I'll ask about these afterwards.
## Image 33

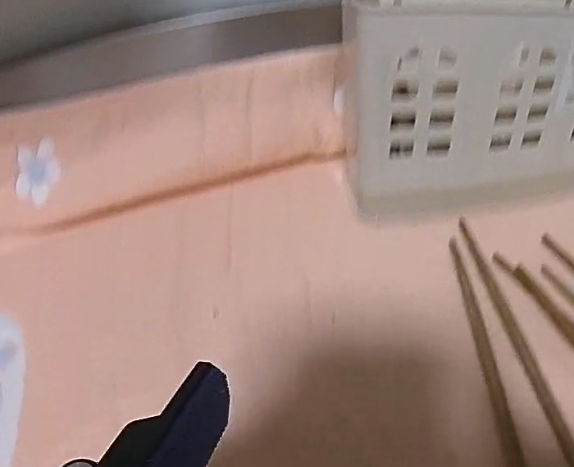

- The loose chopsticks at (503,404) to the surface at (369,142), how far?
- 159 mm.
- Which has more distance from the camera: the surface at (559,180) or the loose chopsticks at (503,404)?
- The surface at (559,180).
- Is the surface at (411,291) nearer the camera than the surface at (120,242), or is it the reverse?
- The surface at (411,291).
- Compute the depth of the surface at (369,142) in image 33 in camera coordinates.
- 282 mm.
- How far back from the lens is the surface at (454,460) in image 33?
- 198 mm.
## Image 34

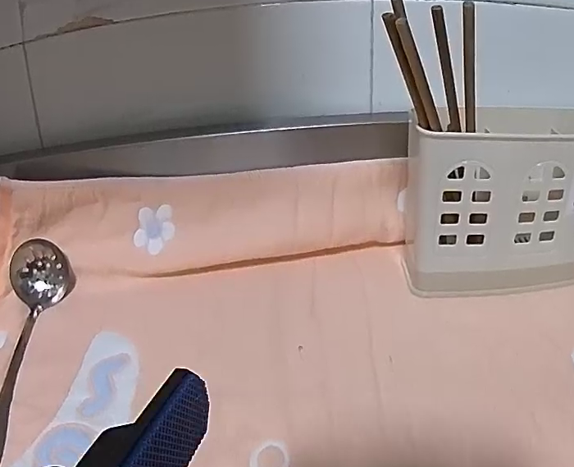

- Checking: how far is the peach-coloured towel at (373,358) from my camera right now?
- 349 mm.
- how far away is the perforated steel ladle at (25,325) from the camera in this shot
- 414 mm.
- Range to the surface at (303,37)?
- 421 mm.
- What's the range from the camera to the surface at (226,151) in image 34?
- 445 mm.
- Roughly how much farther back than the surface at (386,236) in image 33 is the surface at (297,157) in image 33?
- 55 mm.
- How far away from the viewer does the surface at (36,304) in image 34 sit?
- 435 mm.
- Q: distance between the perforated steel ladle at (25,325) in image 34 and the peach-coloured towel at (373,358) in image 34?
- 311 mm.
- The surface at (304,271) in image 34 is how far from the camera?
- 447 mm.
